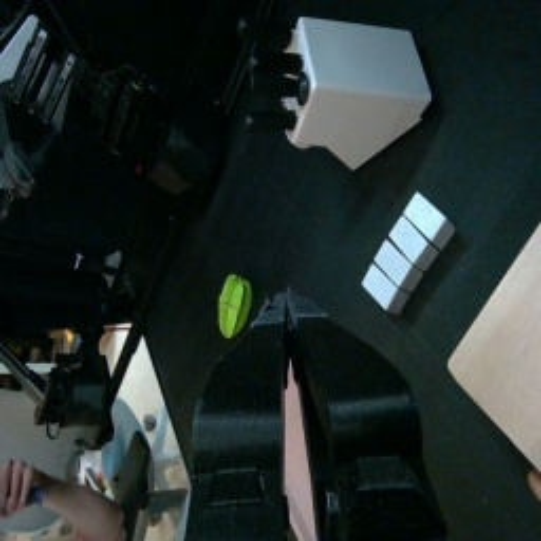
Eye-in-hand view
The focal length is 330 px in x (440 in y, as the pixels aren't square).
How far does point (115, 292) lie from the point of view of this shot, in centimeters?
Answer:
85.3 cm
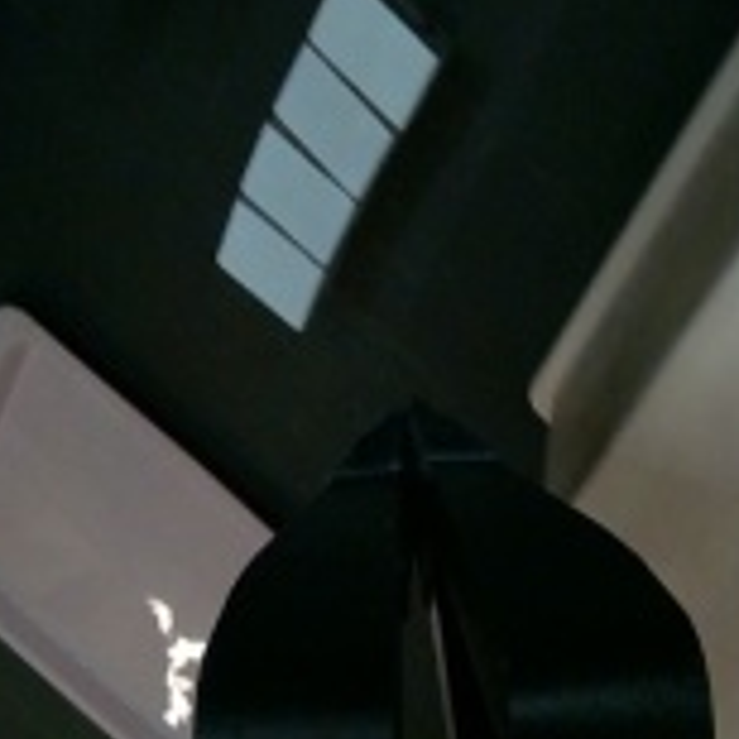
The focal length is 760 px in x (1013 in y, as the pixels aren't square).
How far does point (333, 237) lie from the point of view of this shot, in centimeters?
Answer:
25.9 cm
